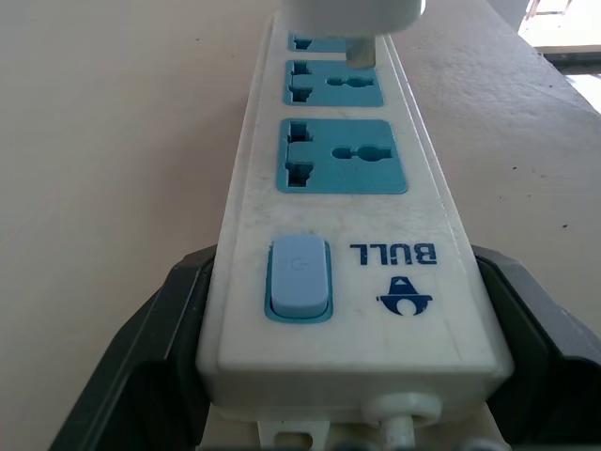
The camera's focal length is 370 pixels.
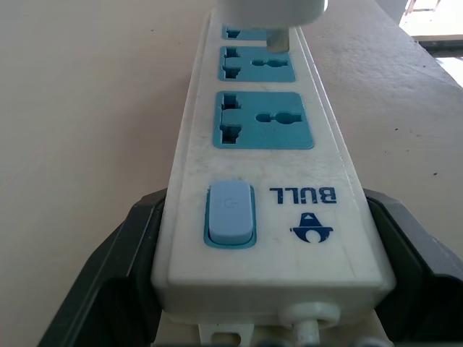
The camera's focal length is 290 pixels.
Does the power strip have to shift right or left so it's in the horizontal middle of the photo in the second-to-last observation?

left

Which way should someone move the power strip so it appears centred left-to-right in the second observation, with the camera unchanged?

left

